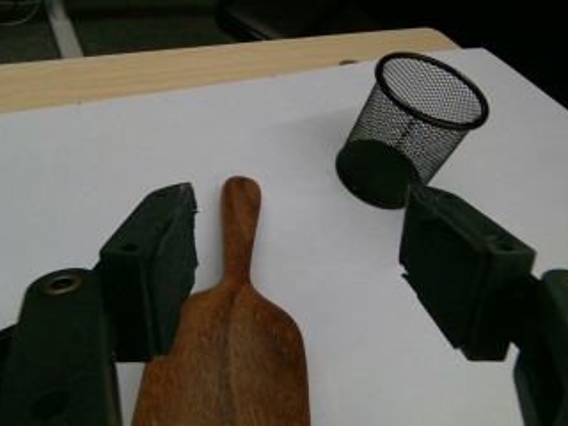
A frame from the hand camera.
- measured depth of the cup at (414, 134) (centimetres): 28
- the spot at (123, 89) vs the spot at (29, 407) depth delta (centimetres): 33
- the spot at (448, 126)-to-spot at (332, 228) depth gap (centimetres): 5
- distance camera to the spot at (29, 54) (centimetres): 130
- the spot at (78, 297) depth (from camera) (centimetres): 6
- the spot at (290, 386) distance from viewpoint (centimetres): 19
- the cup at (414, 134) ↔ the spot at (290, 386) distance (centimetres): 19
